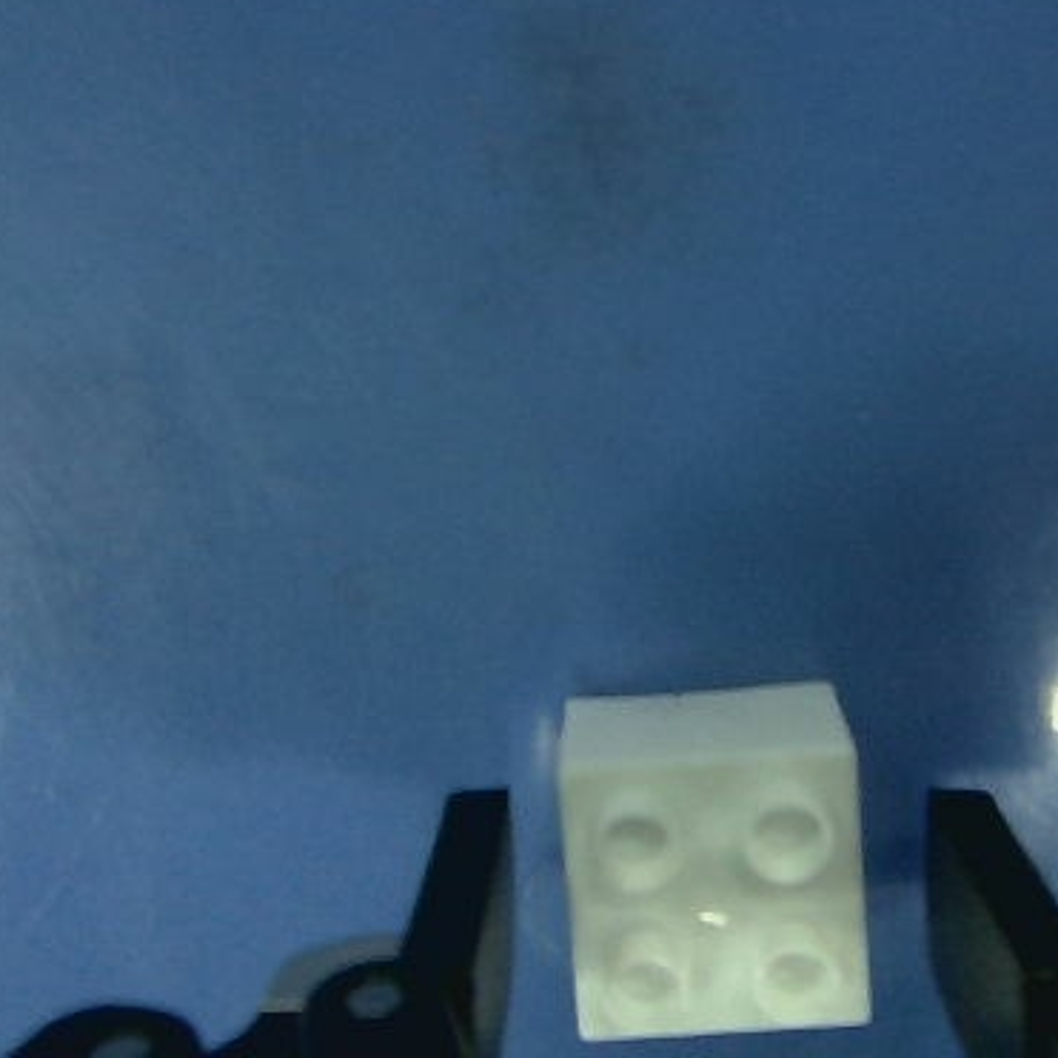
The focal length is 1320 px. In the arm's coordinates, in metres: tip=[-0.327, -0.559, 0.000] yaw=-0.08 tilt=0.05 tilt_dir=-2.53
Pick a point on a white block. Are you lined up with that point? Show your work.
White block: at (708, 802)
Going straight down, the gripper lands at: (731, 852)
Error right in the image ≈ -0.003 m
Error up in the image ≈ 0.016 m
Image right, in the arm's axes = (cos(yaw), sin(yaw)) = (cos(-0.08), sin(-0.08)) = (0.997, -0.080)
Image up, in the arm's axes = (-sin(yaw), cos(yaw)) = (0.080, 0.997)
Move = error right × image right + error up × image up = -0.003 × (0.997, -0.080) + 0.016 × (0.080, 0.997) = (-0.002, 0.016) m
Target = tip + move = (-0.327, -0.559) + (-0.002, 0.016) = (-0.329, -0.543) m
Length of the move = √((-0.002)² + 0.016²) = 0.016 m
Lined up (within 0.02 m)? 0.016 < 0.02, so yes
